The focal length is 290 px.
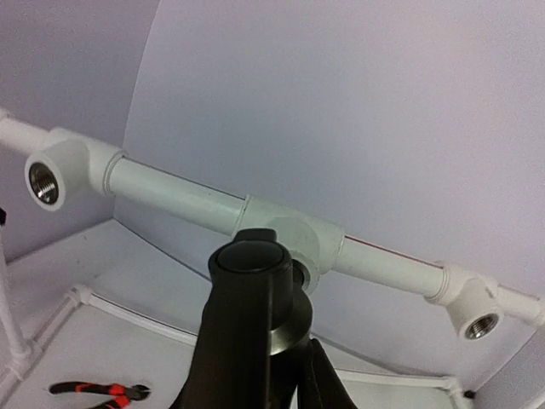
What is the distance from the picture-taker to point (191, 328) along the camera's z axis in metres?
0.534

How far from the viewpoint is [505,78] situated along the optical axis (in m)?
0.373

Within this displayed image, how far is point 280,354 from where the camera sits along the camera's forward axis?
71mm

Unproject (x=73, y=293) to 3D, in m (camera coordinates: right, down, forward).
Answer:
(-0.377, 0.173, 0.469)

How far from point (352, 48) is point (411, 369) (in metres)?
0.735

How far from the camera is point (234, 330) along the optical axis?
0.172 ft

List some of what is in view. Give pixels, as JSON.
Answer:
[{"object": "small black water faucet", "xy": [255, 293]}]

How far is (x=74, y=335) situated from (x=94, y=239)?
300mm

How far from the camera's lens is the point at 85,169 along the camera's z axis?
0.160 meters

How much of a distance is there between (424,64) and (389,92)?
87mm

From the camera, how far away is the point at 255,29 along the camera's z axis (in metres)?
0.510

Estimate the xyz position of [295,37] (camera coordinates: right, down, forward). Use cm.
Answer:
(5.5, -31.8, 49.0)

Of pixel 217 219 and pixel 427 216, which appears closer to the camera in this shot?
pixel 217 219

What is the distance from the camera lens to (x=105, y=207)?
2.400ft

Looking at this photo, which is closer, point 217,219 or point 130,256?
point 217,219

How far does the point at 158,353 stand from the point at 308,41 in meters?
0.631

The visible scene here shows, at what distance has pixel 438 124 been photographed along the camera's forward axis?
17.50 inches

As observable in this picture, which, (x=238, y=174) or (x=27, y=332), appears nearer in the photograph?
(x=27, y=332)
